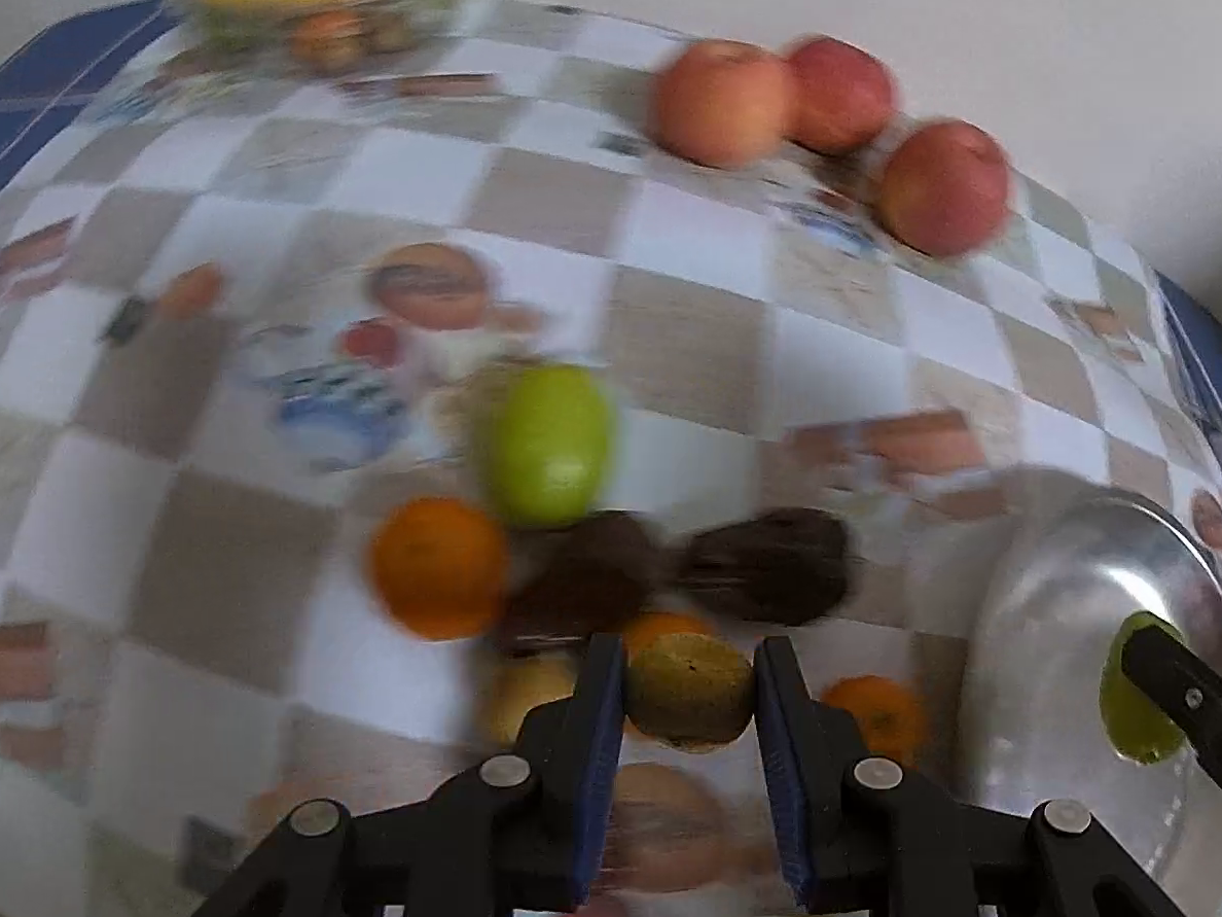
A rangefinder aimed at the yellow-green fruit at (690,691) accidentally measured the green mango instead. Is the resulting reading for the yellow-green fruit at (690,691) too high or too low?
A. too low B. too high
B.
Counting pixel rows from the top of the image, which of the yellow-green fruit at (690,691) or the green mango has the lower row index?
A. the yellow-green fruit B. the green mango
B.
